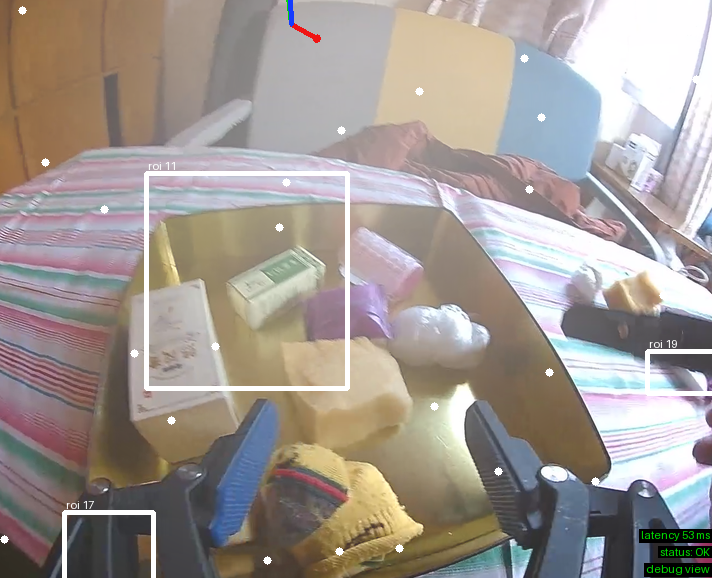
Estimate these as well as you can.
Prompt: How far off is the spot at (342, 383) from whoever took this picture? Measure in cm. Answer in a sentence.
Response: In this image, the depth of the spot at (342, 383) is roughly 17.7 cm.

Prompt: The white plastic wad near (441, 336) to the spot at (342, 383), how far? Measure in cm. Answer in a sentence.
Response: The real-world distance between the white plastic wad near (441, 336) and the spot at (342, 383) is approximately 8.0 cm.

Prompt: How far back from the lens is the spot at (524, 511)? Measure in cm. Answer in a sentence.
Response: From where the picture was taken, the spot at (524, 511) is about 5.9 cm away.

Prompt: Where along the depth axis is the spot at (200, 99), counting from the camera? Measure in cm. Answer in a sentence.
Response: The z-distance from the camera to the spot at (200, 99) is 109.3 cm.

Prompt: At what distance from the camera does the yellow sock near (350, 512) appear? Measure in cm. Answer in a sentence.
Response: Relative to the camera, the yellow sock near (350, 512) sits at a depth of 11.6 cm.

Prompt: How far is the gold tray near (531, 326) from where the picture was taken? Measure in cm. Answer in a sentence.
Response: The image puts the gold tray near (531, 326) at a depth of 21.5 cm.

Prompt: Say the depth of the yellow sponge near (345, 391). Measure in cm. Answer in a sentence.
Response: Along the camera's viewing axis, the yellow sponge near (345, 391) is 17.2 cm out.

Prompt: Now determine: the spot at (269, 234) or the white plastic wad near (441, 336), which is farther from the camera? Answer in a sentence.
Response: Checking the spot at (269, 234) against the white plastic wad near (441, 336), the farther from the camera turns out to be the spot at (269, 234).

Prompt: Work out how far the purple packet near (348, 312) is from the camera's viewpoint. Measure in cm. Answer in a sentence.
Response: The depth of the purple packet near (348, 312) is 22.8 cm.

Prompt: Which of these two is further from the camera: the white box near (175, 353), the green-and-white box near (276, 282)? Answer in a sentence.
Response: Ranking the white box near (175, 353) and the green-and-white box near (276, 282) by depth, the farther comes out as the green-and-white box.

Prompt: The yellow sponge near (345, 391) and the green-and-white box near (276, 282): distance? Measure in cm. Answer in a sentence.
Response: The real-world distance between the yellow sponge near (345, 391) and the green-and-white box near (276, 282) is approximately 10.7 cm.

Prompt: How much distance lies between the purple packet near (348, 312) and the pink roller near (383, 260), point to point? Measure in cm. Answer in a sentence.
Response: Between the purple packet near (348, 312) and the pink roller near (383, 260), the distance is 6.7 cm.

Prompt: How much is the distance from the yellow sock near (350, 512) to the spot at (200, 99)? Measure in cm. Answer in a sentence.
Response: The real-world distance between the yellow sock near (350, 512) and the spot at (200, 99) is approximately 144.1 cm.

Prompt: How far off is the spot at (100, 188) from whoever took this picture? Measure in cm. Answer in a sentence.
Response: The spot at (100, 188) has a depth from the camera of 39.5 cm.

